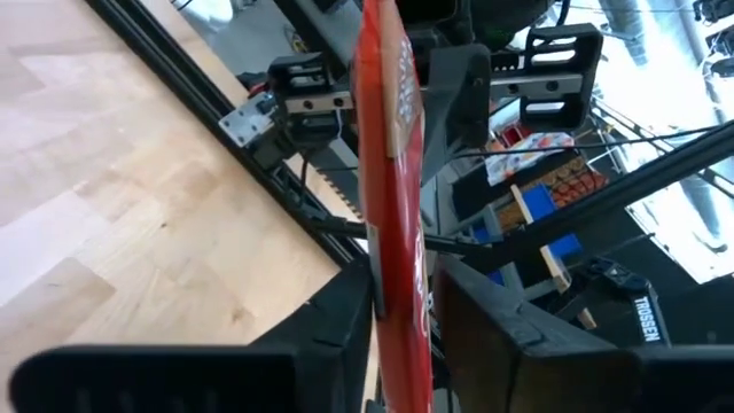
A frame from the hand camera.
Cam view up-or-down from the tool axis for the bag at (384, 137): up
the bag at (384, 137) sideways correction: 0.7 cm left
